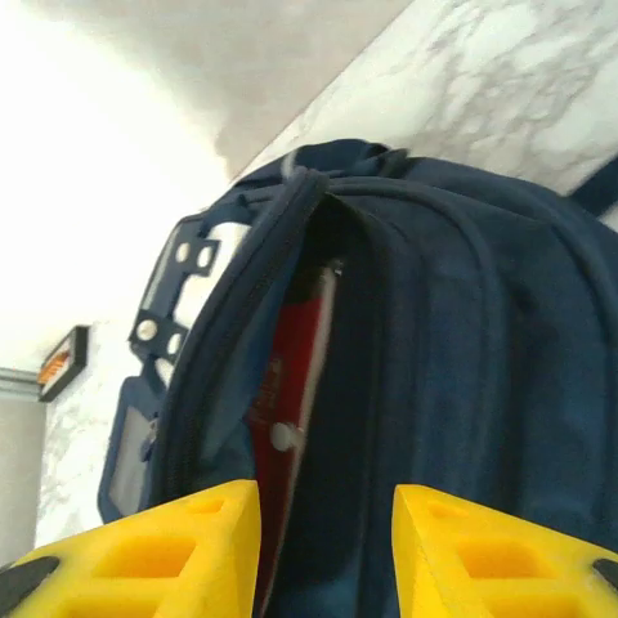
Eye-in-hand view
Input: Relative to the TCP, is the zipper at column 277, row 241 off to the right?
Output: Nope
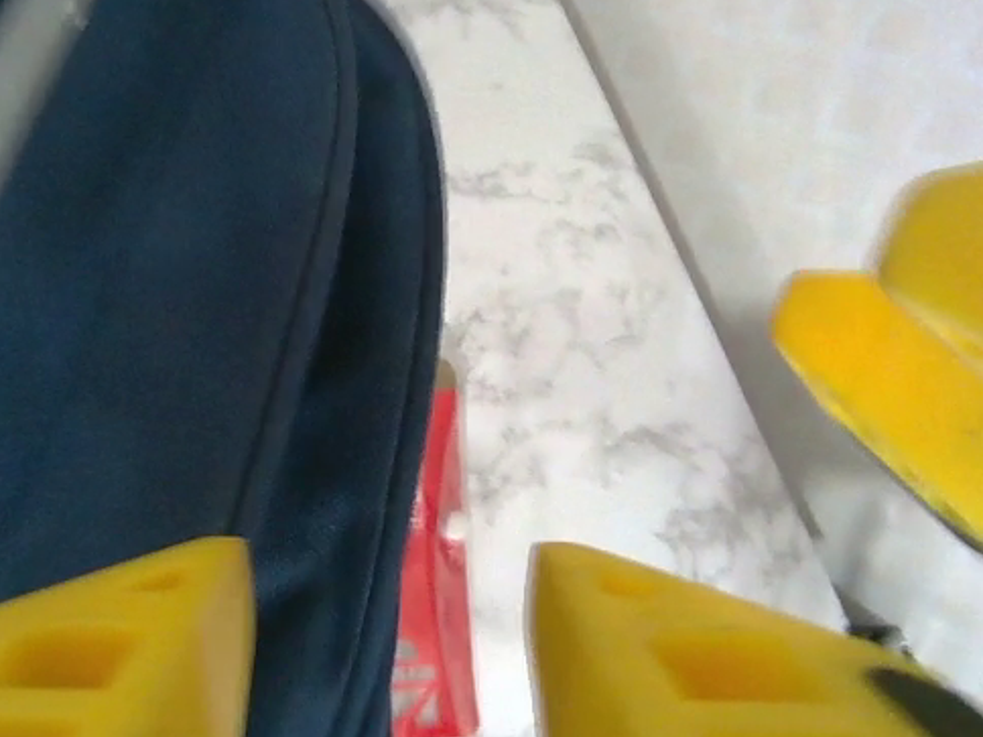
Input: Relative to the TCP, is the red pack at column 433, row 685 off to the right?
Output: Yep
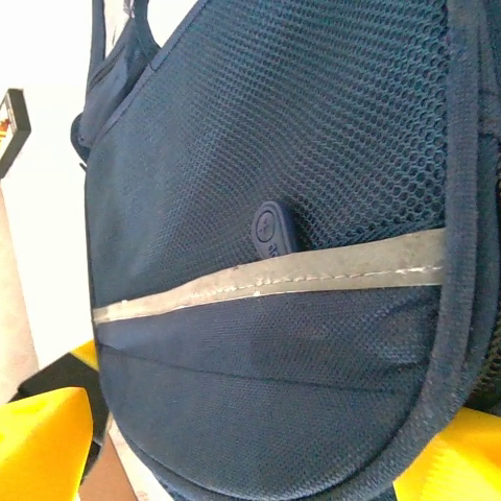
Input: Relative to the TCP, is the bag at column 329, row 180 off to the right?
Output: Yep
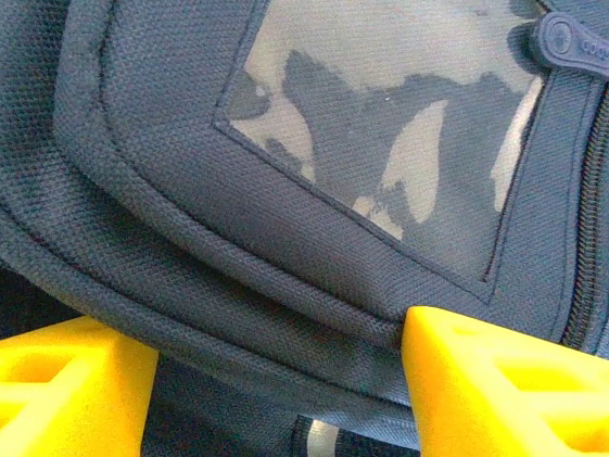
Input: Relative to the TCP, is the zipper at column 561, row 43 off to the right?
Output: Yep
